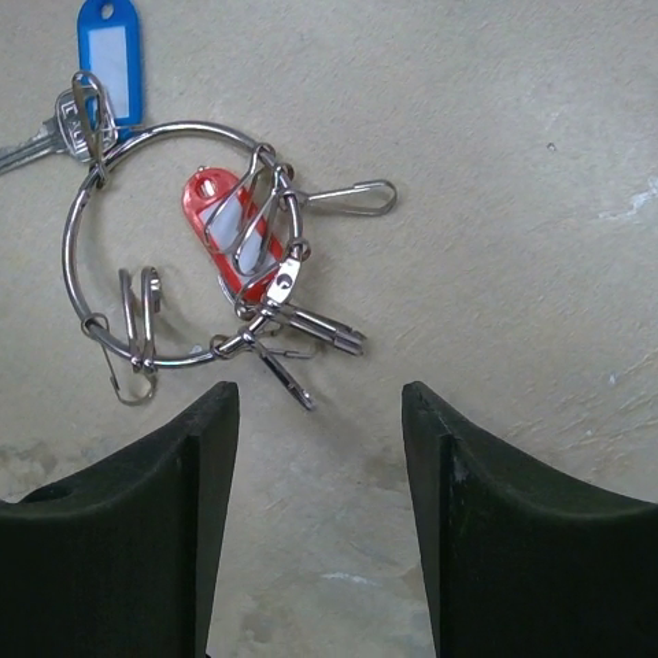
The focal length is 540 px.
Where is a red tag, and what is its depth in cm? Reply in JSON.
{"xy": [207, 188], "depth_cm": 18.5}
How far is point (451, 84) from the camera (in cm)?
17.5
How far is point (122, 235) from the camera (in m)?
0.192
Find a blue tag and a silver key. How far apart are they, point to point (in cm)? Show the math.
Blue tag: pixel (110, 48), depth ≈ 18.0 cm
Silver key: pixel (61, 136), depth ≈ 18.7 cm
Offset in the image plane ≈ 3.4 cm
Depth offset = 18.7 − 18.0 = 0.7 cm
Total distance = √(offset in the image plane² + depth offset²) = √(3.4² + 0.7²) = 3.5 cm
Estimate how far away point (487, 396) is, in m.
0.186
